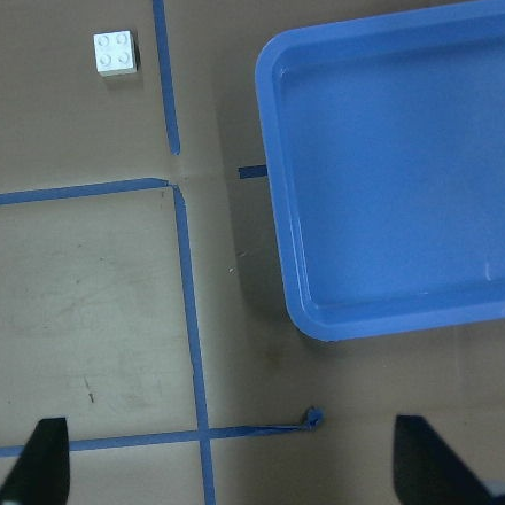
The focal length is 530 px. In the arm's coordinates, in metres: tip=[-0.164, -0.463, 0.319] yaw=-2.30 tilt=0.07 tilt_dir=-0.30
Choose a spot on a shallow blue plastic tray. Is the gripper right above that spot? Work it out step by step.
Shallow blue plastic tray: pixel (410, 123)
Going straight down, the gripper lands at: (219, 275)
Gap right in the picture: about 0.171 m
Gap up in the picture: about 0.134 m
Picture right, in the arm's axes = (cos(yaw), sin(yaw)) = (cos(-2.30), sin(-2.30)) = (-0.666, -0.746)
Picture up, in the arm's axes = (-sin(yaw), cos(yaw)) = (0.746, -0.666)
Move = gap right * picture right + gap up * picture up = 0.171 * (-0.666, -0.746) + 0.134 * (0.746, -0.666) = (-0.014, -0.217) m
New position = tip + move = (-0.164, -0.463) + (-0.014, -0.217) = (-0.178, -0.680) m
Length of the move = sqrt((-0.014)^2 + (-0.217)^2) = 0.217 m
Lined up (within 0.02 m)? 0.217 >= 0.02, so no
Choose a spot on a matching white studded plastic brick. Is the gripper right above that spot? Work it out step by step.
Matching white studded plastic brick: pixel (114, 46)
Going straight down, the gripper lands at: (219, 275)
Gap right in the picture: about -0.088 m
Gap up in the picture: about 0.205 m
Picture right, in the arm's axes = (cos(yaw), sin(yaw)) = (cos(-2.30), sin(-2.30)) = (-0.666, -0.746)
Picture up, in the arm's axes = (-sin(yaw), cos(yaw)) = (0.746, -0.666)
Move = gap right * picture right + gap up * picture up = -0.088 * (-0.666, -0.746) + 0.205 * (0.746, -0.666) = (0.212, -0.071) m
New position = tip + move = (-0.164, -0.463) + (0.212, -0.071) = (0.048, -0.534) m
Length of the move = sqrt(0.212^2 + (-0.071)^2) = 0.224 m
Lined up (within 0.02 m)? 0.224 >= 0.02, so no
